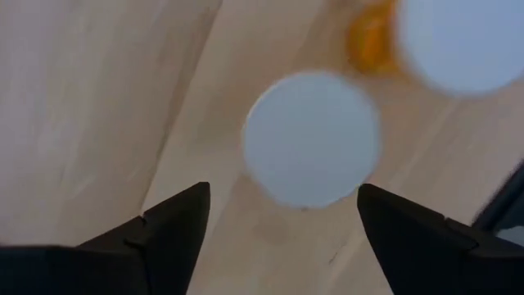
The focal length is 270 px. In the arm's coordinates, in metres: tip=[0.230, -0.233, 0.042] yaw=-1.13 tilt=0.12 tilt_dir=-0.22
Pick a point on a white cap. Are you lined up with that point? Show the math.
White cap: at (312, 137)
Going straight down, the gripper lands at: (288, 196)
Offset right in the picture ~ 0.005 m
Offset up in the picture ~ 0.027 m
Picture right, in the arm's axes = (cos(yaw), sin(yaw)) = (cos(-1.13), sin(-1.13)) = (0.427, -0.904)
Picture up, in the arm's axes = (-sin(yaw), cos(yaw)) = (0.904, 0.427)
Move = offset right * picture right + offset up * picture up = 0.005 * (0.427, -0.904) + 0.027 * (0.904, 0.427) = (0.027, 0.007) m
Target = tip + move = (0.230, -0.233) + (0.027, 0.007) = (0.257, -0.226) m
Length of the move = sqrt(0.027**2 + 0.007**2) = 0.028 m
Lined up (within 0.02 m)? 0.028 >= 0.02, so no
